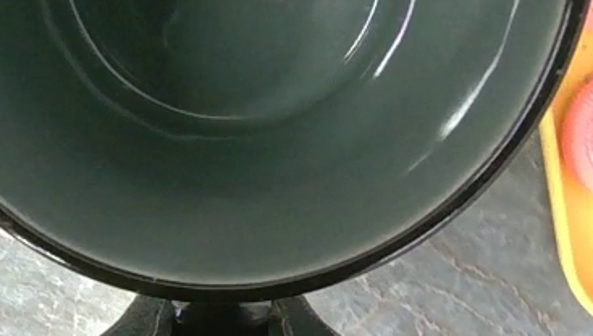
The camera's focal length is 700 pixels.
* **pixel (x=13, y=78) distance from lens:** 11.4cm
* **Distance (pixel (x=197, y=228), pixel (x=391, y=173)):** 3.1cm
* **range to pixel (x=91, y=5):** 14.5cm
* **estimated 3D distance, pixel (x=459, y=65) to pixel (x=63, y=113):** 7.0cm
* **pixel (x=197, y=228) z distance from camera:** 10.9cm
